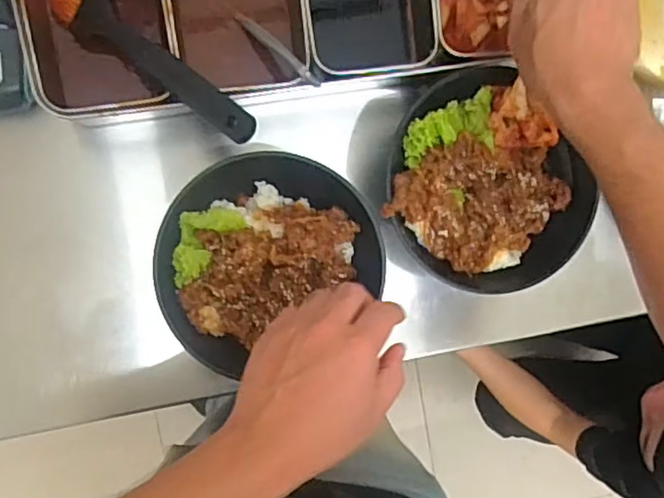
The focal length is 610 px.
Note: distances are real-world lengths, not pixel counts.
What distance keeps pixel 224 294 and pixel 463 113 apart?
9.70 inches

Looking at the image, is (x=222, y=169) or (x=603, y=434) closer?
(x=222, y=169)

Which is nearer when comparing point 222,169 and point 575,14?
point 575,14

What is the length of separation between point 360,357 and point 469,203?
0.760 ft

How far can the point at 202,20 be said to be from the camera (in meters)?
0.535

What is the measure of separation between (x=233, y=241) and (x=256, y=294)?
46mm

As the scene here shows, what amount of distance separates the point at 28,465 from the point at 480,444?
95.0 cm

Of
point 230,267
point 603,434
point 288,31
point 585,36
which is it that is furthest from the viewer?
point 603,434

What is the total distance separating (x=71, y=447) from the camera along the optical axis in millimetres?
1181

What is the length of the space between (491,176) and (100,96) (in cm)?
33.5

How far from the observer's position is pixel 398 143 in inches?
20.46

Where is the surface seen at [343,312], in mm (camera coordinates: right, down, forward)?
(7, 41, 378)

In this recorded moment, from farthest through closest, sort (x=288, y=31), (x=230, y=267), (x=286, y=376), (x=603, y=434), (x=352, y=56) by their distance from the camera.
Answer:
(x=603, y=434) > (x=352, y=56) > (x=288, y=31) > (x=230, y=267) > (x=286, y=376)

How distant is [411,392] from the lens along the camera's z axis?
1347mm

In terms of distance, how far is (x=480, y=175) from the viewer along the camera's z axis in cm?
53.3

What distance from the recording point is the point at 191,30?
0.532 m

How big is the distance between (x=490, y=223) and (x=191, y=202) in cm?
24.9

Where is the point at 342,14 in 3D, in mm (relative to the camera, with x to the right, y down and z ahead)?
(11, -249, 703)

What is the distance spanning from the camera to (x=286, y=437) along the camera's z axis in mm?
332

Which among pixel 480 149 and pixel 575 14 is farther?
pixel 480 149

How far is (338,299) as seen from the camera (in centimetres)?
38.8

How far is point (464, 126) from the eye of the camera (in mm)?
530

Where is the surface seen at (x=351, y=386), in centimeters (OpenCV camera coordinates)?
(1.1, 8.0, 34.4)
